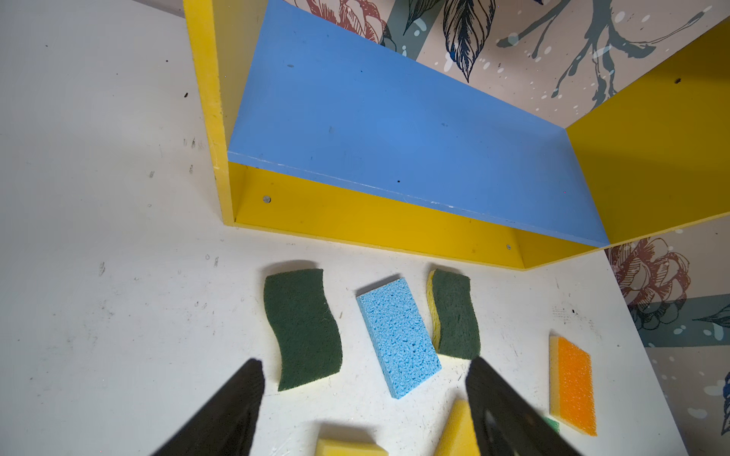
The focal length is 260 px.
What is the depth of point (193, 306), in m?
0.27
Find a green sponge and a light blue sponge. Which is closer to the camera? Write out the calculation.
Green sponge: pixel (300, 317), depth ≈ 28.4 cm
Light blue sponge: pixel (401, 341), depth ≈ 32.9 cm
Comparison: 28.4 < 32.9
Answer: green sponge
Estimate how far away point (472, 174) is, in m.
0.30
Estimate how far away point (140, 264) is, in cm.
26.6
